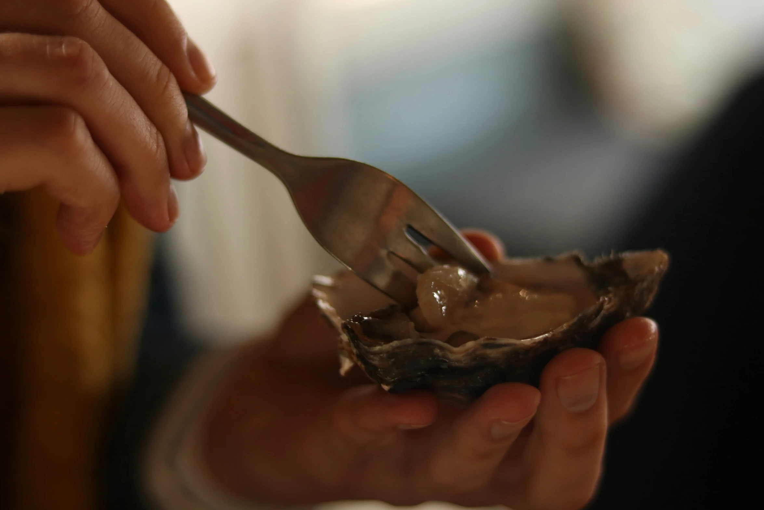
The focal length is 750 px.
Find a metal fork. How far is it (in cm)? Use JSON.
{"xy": [352, 209], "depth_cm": 17.6}
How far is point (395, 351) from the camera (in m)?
0.157
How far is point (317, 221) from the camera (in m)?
0.176
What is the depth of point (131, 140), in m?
0.153
